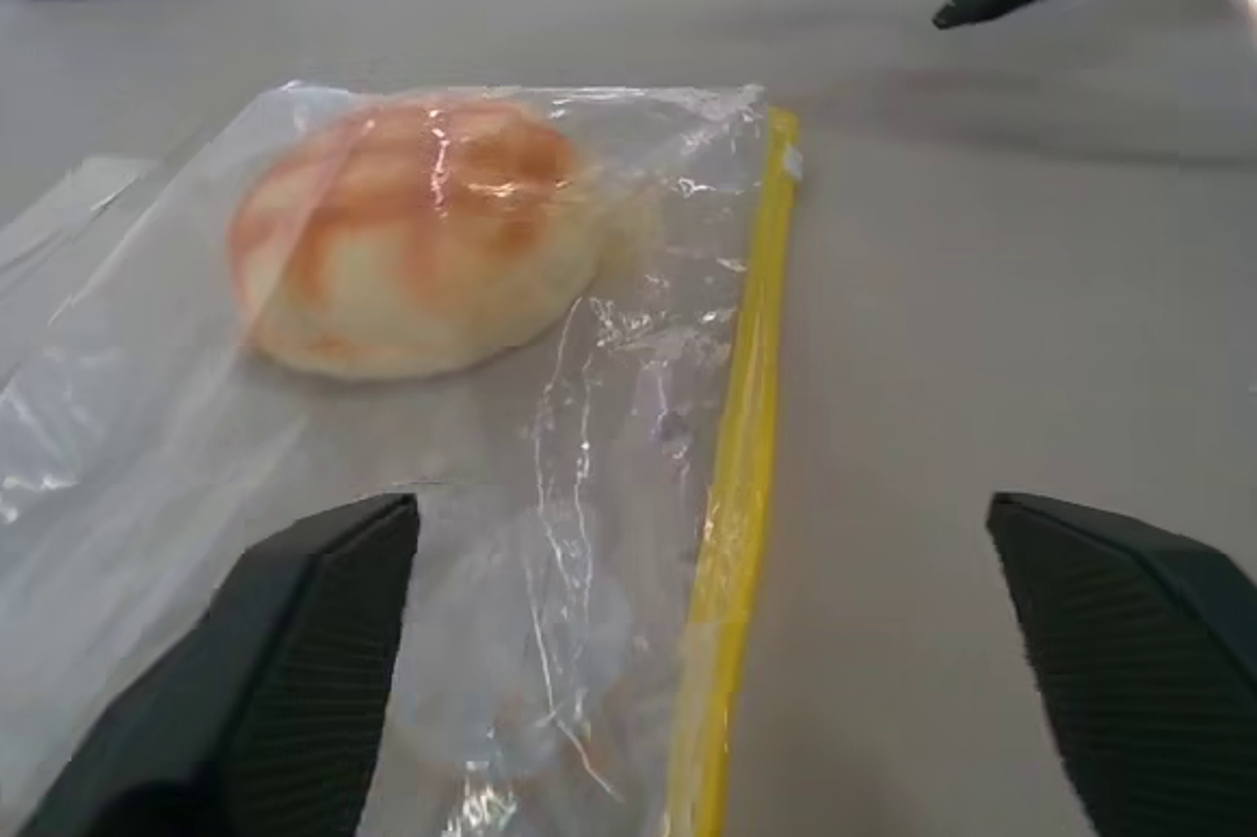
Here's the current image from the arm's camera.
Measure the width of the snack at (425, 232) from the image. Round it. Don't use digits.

ten centimetres

